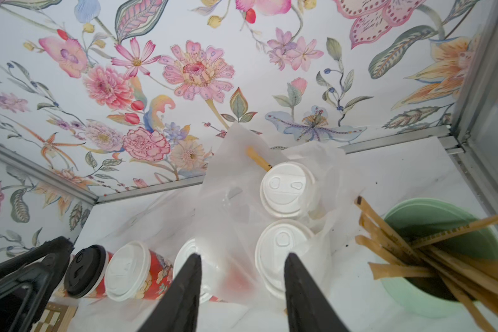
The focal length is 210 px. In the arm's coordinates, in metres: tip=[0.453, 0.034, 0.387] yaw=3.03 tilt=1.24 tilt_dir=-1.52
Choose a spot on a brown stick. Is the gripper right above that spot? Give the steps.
Brown stick: pixel (446, 234)
Where the gripper would land: (336, 331)
Error right in the image ≈ 0.160 m
Error up in the image ≈ 0.074 m
Image right, in the arm's axes = (cos(yaw), sin(yaw)) = (cos(3.03), sin(3.03)) = (-0.994, 0.111)
Image up, in the arm's axes = (-sin(yaw), cos(yaw)) = (-0.111, -0.994)
Move = error right × image right + error up × image up = 0.160 × (-0.994, 0.111) + 0.074 × (-0.111, -0.994) = (-0.167, -0.056) m
Target = tip + move = (0.453, 0.034) + (-0.167, -0.056) = (0.286, -0.022) m
Length of the move = √((-0.167)² + (-0.056)²) = 0.176 m
Lined up (within 0.02 m)? 0.176 ≥ 0.02, so no
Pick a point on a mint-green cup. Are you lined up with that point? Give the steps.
Mint-green cup: pixel (420, 217)
Where the gripper would land: (336, 331)
Error right in the image ≈ 0.148 m
Error up in the image ≈ 0.101 m
Image right, in the arm's axes = (cos(yaw), sin(yaw)) = (cos(3.03), sin(3.03)) = (-0.994, 0.111)
Image up, in the arm's axes = (-sin(yaw), cos(yaw)) = (-0.111, -0.994)
Move = error right × image right + error up × image up = 0.148 × (-0.994, 0.111) + 0.101 × (-0.111, -0.994) = (-0.158, -0.084) m
Target = tip + move = (0.453, 0.034) + (-0.158, -0.084) = (0.295, -0.050) m
Length of the move = √((-0.158)² + (-0.084)²) = 0.179 m
Lined up (within 0.02 m)? 0.179 ≥ 0.02, so no
